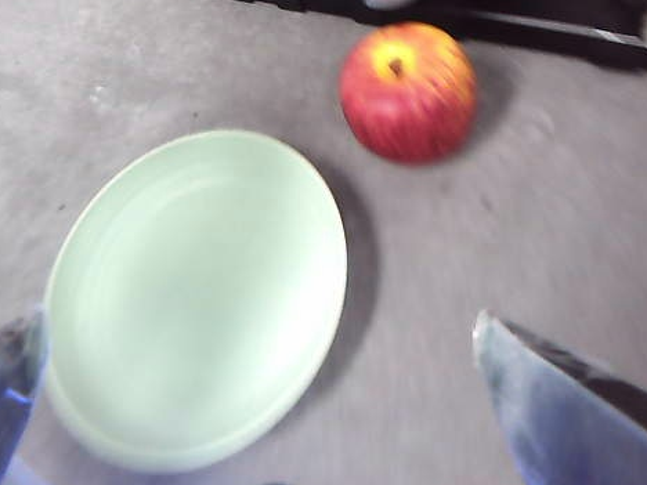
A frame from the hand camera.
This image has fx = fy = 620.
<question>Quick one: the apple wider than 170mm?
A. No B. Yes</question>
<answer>A</answer>
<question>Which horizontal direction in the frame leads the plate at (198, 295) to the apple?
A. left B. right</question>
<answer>B</answer>
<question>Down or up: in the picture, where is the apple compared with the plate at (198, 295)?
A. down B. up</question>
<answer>B</answer>
